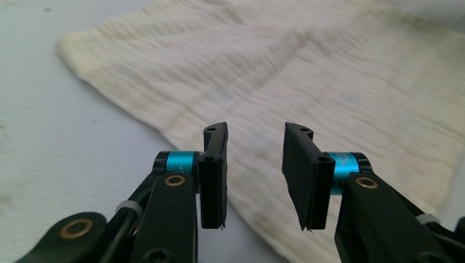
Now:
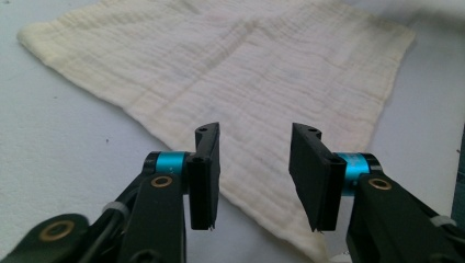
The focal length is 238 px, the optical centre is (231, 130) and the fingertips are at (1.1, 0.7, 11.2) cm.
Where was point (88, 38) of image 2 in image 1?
[125, 50]
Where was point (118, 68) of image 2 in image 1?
[156, 80]
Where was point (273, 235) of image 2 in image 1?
out of view
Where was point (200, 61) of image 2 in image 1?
[245, 81]
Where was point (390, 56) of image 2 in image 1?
out of view
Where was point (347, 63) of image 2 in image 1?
[414, 87]
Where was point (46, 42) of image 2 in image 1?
[83, 53]
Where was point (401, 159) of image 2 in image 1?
out of view
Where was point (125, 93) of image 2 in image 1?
[162, 113]
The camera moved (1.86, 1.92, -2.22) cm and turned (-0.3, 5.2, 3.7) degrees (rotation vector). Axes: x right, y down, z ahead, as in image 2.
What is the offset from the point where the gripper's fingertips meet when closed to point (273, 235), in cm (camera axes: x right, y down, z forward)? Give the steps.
Same point in image 1: out of view, so can't triangulate
Depth by eye ≈ 12.5 cm
Right of the camera = (x - centre x) · depth / focal length = (273 - 231) · 12.5 / 238 = 2.2 cm
Down from the camera = (y - centre y) · depth / focal length = (235 - 130) · 12.5 / 238 = 5.5 cm
Offset = (right, down, depth) - fingertips = (2.2, 5.5, 12.5) - (1.1, 0.7, 11.2) = (1.1, 4.8, 1.3) cm
Between the fingers? no
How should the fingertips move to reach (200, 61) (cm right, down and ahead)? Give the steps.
Same point in image 1: (245, 81)
Lens distortion: small
Corrected for the turn = (245, 81) rotated by (0.3, -5.2, -3.7) degrees = (220, 80)
Shift in x = 220 - 200 = 20 px
Pixels from centre = 220 - 231 = -11 px
Depth = (focal length · move right - pixels from centre · move ahead) / shift = (238 · 1.86 - (-11) · (-2.22)) / 20 = (442.68 - 24.42) / 20 = 418.26 / 20 = 20.9 cm
Right of the camera = (x - centre x) · depth / focal length = (200 - 231) · 20.9 / 238 = -2.7 cm
Down from the camera = (y - centre y) · depth / focal length = (61 - 130) · 20.9 / 238 = -6.1 cm
Offset = (right, down, depth) - fingertips = (-2.7, -6.1, 20.9) - (1.1, 0.7, 11.2) = (-3.8, -6.8, 9.7) cm
Between the fingers? no
